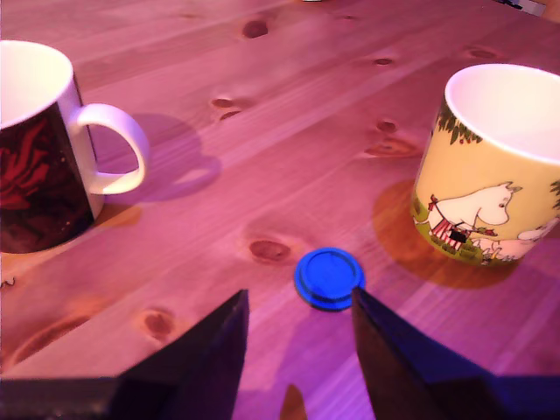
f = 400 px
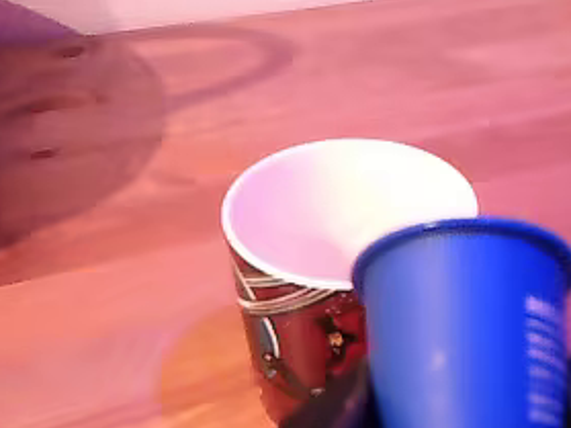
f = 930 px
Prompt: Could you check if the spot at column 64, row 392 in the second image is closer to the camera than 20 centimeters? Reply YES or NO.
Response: NO.

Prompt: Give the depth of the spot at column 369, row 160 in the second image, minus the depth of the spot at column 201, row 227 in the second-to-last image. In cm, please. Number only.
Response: 9.8

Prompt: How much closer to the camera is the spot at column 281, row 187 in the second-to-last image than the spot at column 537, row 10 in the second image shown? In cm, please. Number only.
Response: 34.3

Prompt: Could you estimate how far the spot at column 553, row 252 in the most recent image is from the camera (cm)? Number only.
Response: 11.9

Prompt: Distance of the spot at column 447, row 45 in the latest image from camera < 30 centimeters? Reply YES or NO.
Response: NO.

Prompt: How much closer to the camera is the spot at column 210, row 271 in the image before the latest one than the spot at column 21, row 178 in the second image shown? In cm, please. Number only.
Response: 24.8

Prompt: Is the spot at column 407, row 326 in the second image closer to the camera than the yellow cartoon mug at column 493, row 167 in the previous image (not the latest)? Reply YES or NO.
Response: YES.

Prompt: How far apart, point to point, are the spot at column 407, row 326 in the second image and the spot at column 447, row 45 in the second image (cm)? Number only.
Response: 46.2

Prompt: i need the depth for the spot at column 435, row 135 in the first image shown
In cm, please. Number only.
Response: 19.6

